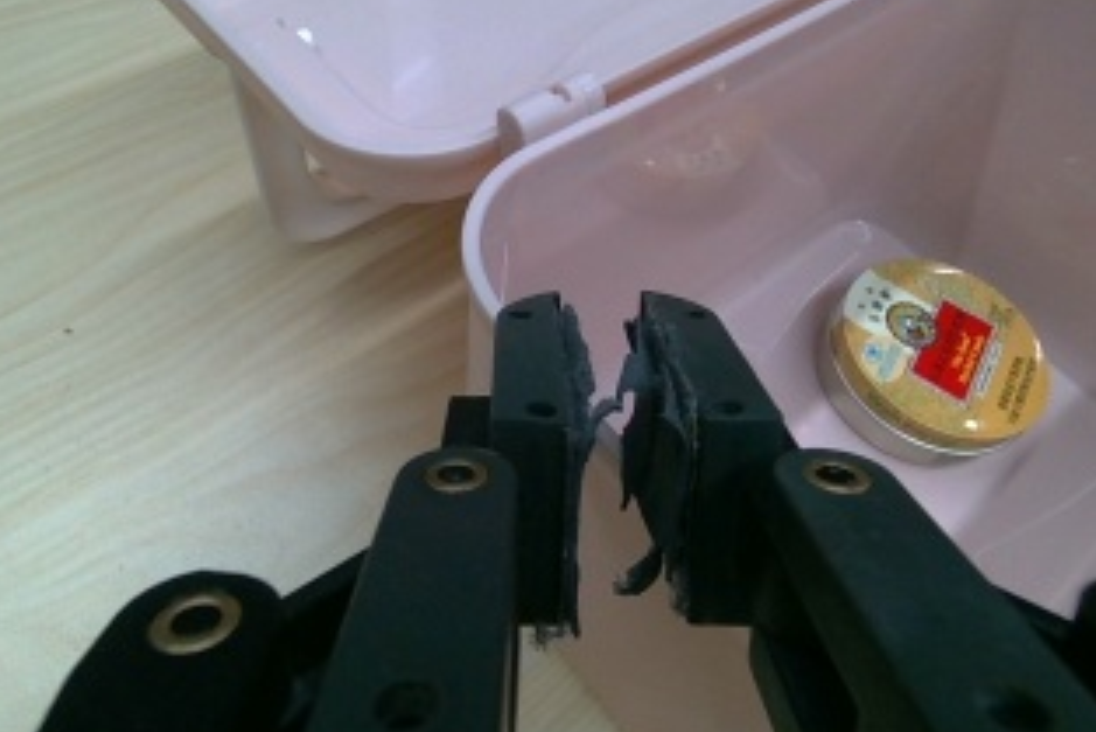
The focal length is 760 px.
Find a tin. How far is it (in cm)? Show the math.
Position in the image: (936, 358)
Edges: (835, 316), (1039, 418)
Size in the image = √((1039 - 835)² + (418 - 316)²) = 228 px
Actual size ≈ 6.9 cm
Distance = focal length × actual size / size in the image = 760 × 6.9 / 228 = 23.0 cm
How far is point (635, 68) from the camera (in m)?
0.154
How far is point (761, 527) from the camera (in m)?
0.075
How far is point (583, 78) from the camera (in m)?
0.142
